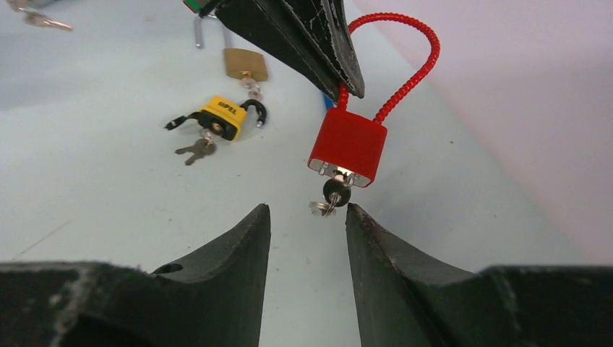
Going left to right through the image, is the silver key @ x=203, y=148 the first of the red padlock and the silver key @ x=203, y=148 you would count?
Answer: Yes.
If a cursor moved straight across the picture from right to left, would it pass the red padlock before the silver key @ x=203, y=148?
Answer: Yes.
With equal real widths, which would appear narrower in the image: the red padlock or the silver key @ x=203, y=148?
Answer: The silver key.
